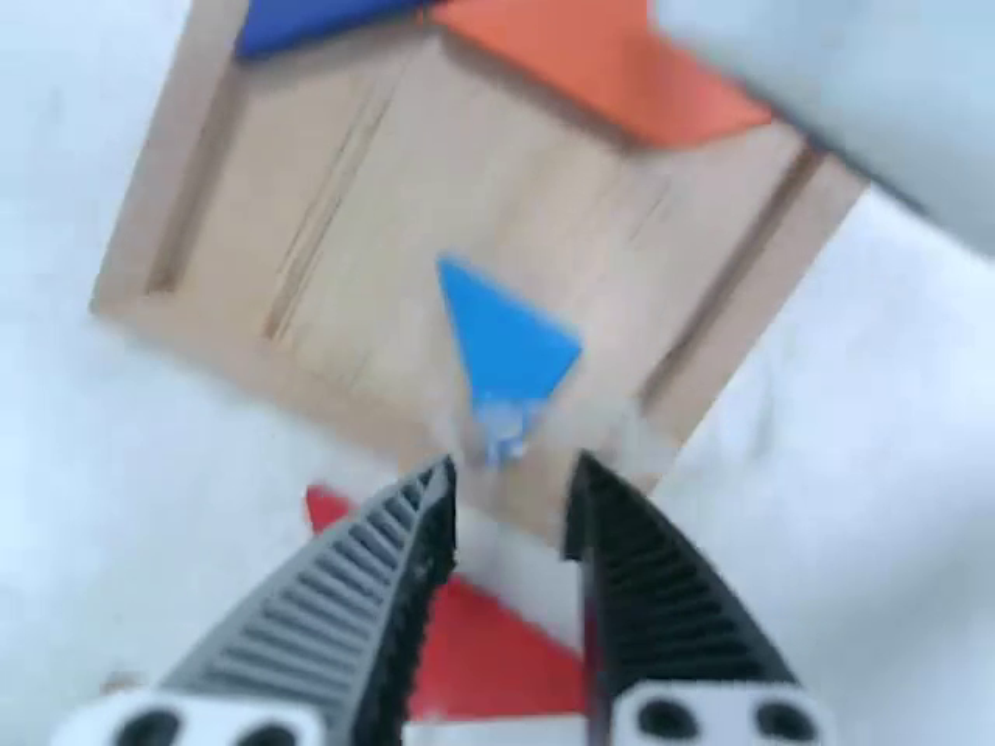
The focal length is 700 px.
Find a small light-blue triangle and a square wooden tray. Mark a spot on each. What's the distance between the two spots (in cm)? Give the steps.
Small light-blue triangle: pixel (506, 341), depth ≈ 15.0 cm
Square wooden tray: pixel (164, 233), depth ≈ 15.0 cm
Difference across the image ≈ 7.6 cm
Depth difference = 15.0 - 15.0 = 0.0 cm
Total distance = sqrt(difference across the image^2 + depth difference^2) = sqrt(7.6^2 + 0.0^2) = 7.6 cm
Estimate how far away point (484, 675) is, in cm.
17.8
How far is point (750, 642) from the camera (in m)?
0.09
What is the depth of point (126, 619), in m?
0.18
